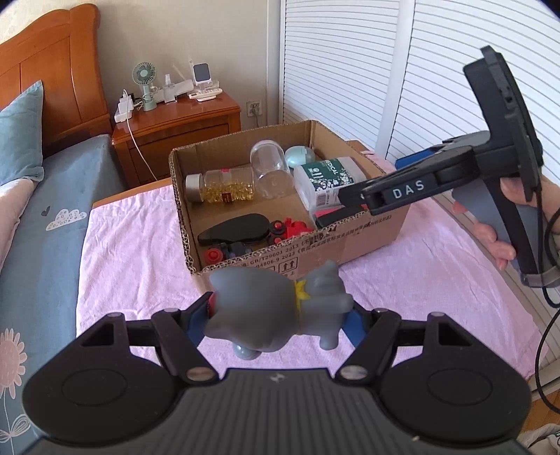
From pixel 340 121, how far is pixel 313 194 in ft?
2.337

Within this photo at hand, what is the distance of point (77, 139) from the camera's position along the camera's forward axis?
0.764m

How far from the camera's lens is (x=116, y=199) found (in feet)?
1.286

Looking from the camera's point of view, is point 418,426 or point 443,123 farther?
point 443,123

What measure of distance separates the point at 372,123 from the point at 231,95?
0.772 meters

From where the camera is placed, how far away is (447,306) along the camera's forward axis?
10.13 inches

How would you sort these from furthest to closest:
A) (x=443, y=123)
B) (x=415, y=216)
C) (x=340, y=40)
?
(x=340, y=40)
(x=443, y=123)
(x=415, y=216)

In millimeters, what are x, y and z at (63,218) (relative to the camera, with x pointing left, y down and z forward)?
(529, -40, 486)

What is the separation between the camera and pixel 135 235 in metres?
0.336

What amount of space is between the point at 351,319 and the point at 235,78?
4.329ft

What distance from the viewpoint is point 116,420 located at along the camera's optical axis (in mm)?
37

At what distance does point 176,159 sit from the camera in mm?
371

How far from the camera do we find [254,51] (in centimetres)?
105.4

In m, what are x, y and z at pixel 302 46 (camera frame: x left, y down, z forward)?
(-0.108, -0.807, 0.899)

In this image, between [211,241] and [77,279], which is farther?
[77,279]

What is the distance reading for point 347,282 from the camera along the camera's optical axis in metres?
0.288

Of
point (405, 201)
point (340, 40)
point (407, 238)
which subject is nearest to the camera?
point (405, 201)

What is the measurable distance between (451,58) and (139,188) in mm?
692

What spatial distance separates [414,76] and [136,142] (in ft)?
2.829

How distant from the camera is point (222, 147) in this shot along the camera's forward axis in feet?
1.291

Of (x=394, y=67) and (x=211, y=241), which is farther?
(x=394, y=67)

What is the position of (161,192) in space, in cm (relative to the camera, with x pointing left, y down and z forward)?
(19.2, -7.0, 40.0)

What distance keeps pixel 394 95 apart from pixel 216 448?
74.9 centimetres
